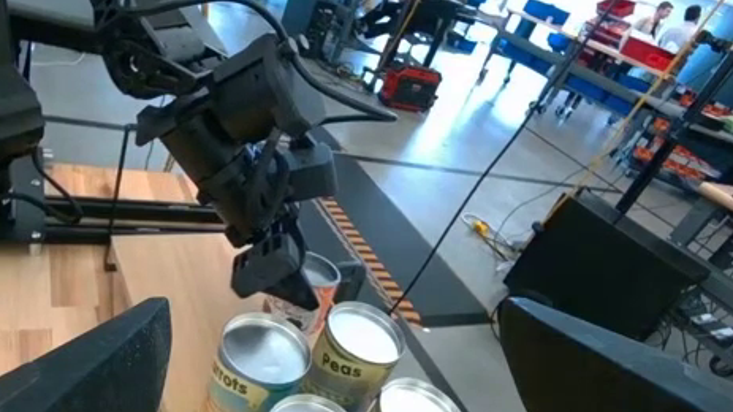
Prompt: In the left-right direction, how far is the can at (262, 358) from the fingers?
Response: 3 cm to the left to line up with the can at (262, 358).

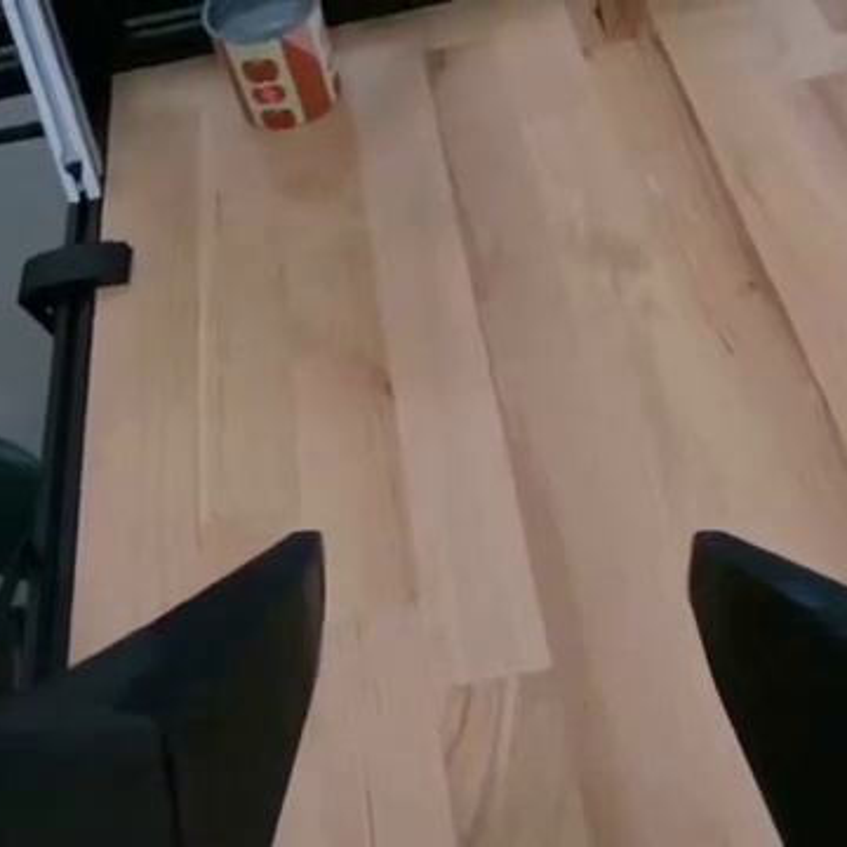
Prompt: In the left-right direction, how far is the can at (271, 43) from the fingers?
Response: 10 cm to the left to line up with the can at (271, 43).

